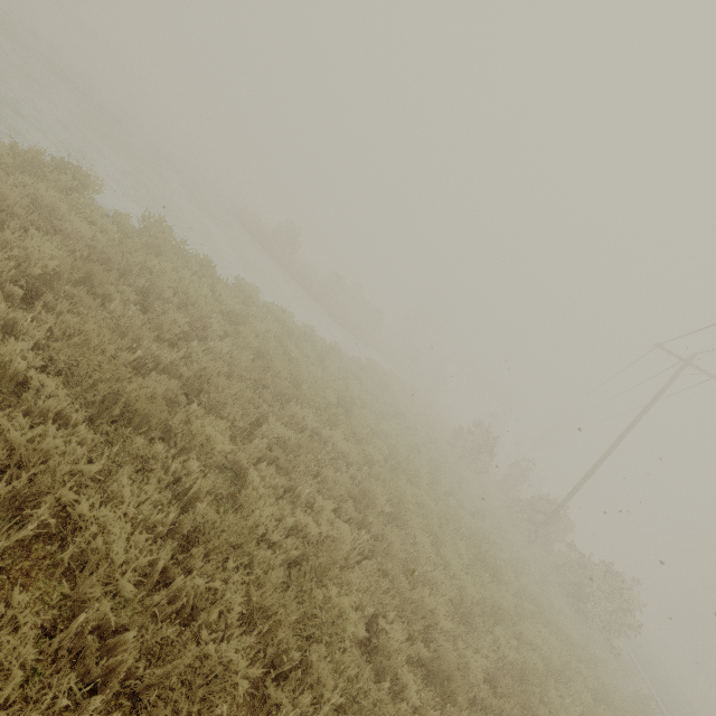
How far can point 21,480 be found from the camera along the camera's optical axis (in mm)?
2574

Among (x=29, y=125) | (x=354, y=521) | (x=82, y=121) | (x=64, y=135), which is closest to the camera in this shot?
(x=354, y=521)

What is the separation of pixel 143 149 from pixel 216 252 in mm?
8749

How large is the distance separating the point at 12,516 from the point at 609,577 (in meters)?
19.4

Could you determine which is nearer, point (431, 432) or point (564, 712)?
point (564, 712)

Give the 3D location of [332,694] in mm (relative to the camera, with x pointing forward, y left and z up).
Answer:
(3623, 255, -3402)

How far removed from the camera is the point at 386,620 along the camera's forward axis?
194 inches

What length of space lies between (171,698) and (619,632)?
61.0ft

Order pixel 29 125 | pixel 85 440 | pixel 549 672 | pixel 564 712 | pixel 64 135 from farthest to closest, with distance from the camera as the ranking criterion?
pixel 64 135 > pixel 29 125 > pixel 549 672 > pixel 564 712 > pixel 85 440

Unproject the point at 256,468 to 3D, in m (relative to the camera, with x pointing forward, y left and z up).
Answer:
(5.20, 1.47, -1.60)

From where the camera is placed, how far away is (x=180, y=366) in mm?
5582

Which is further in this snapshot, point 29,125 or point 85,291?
point 29,125

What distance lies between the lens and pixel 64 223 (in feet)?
18.4

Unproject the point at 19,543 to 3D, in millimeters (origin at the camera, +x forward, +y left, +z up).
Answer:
(2678, 2531, -1385)

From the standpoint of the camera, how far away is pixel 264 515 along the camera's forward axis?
4.12 metres

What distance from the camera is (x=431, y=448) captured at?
16156 millimetres

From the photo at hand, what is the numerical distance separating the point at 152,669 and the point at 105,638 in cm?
44

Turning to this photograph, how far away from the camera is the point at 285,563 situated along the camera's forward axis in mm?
4492

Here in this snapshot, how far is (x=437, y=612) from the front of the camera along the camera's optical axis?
5.42 meters

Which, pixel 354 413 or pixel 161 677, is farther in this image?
pixel 354 413

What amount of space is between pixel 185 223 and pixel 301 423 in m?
11.3
